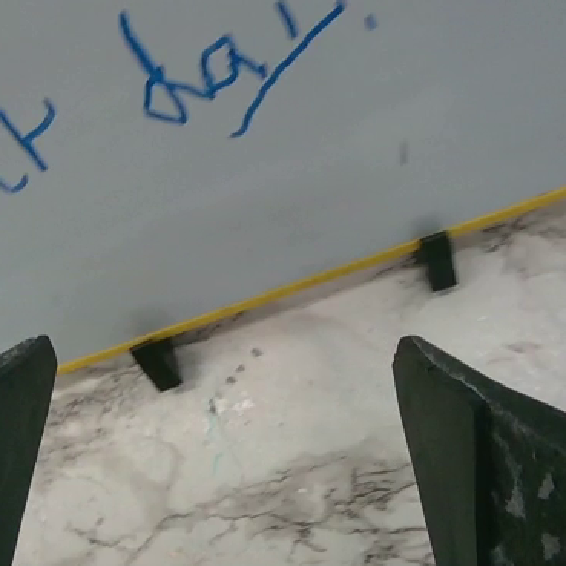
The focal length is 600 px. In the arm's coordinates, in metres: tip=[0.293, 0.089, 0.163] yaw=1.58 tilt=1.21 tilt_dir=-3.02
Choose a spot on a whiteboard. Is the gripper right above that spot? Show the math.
Whiteboard: at (440, 86)
Spot straight below the gripper: (328, 411)
Gap right in the picture ≈ 0.063 m
Gap up in the picture ≈ 0.099 m
Picture right, in the arm's axes = (cos(yaw), sin(yaw)) = (cos(1.58), sin(1.58)) = (-0.009, 1.000)
Picture up, in the arm's axes = (-sin(yaw), cos(yaw)) = (-1.000, -0.009)
Move = gap right × picture right + gap up × picture up = 0.063 × (-0.009, 1.000) + 0.099 × (-1.000, -0.009) = (-0.100, 0.062) m
Goal = tip + move = (0.293, 0.089) + (-0.100, 0.062) = (0.193, 0.151) m
Distance to move = √((-0.100)² + 0.062²) = 0.118 m
Lined up (within 0.02 m)? 0.118 ≥ 0.02, so no
